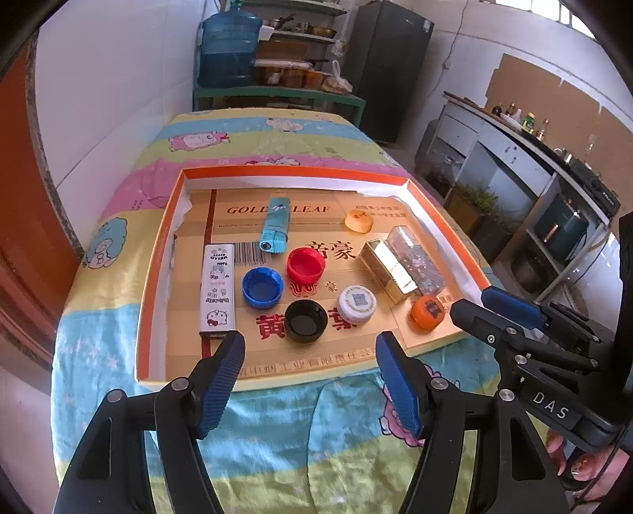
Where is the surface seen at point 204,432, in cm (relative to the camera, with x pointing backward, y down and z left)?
(-6.0, 5.2, 3.4)

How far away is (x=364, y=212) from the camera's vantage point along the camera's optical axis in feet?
0.839

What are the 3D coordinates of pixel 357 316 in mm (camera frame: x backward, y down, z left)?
(-173, 33, -33)

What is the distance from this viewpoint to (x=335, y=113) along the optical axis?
2.026 meters

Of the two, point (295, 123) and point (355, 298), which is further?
point (295, 123)

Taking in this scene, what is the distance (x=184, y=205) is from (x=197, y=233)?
2.13 inches

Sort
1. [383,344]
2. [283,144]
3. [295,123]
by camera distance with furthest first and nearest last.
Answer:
[295,123], [283,144], [383,344]

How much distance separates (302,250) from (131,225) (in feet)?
0.603

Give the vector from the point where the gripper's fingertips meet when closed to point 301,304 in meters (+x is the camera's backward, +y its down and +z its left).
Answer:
(-0.041, -0.011, 0.007)

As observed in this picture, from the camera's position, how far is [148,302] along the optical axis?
130 mm

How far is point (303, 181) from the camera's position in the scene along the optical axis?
0.280 meters

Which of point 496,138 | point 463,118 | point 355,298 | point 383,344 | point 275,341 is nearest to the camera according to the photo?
point 383,344

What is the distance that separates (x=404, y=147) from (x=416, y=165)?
68.0cm

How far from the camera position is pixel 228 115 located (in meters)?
0.485

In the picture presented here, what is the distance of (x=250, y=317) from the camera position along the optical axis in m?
0.168

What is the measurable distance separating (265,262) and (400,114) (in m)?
2.417

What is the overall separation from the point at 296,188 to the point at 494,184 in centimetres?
155.6

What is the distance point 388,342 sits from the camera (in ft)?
0.338

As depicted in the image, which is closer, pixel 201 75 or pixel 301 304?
pixel 301 304

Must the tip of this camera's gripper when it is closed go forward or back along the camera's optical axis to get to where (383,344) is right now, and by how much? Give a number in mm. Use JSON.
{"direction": "back", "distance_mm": 25}

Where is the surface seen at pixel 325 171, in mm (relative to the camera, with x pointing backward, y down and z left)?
(-279, -120, -17)

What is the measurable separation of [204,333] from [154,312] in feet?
0.126

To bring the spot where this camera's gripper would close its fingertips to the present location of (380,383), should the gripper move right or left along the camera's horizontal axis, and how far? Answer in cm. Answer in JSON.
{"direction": "right", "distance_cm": 4.8}

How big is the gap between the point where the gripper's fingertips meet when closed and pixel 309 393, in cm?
4.6

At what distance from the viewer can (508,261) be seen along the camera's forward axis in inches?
39.53

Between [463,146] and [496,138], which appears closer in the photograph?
[496,138]

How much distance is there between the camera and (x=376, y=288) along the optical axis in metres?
0.207
